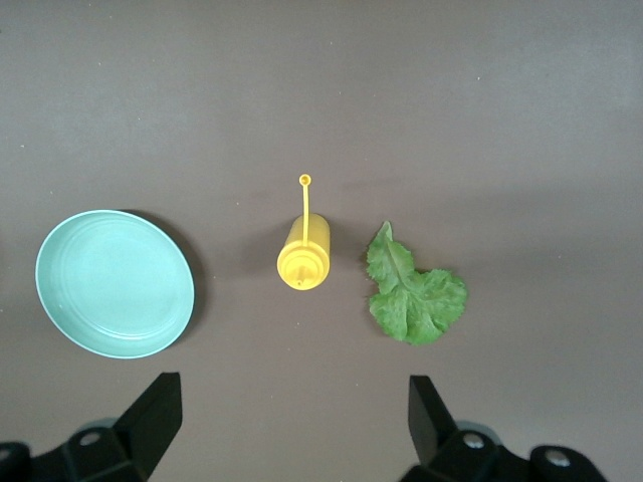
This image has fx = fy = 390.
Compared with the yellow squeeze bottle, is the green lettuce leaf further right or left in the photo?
right
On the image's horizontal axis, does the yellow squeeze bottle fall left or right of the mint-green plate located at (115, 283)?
right
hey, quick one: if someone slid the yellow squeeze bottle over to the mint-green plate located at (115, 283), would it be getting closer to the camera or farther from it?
farther
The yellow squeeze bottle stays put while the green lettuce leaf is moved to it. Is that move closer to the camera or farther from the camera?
closer
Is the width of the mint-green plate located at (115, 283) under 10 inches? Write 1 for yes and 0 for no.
1
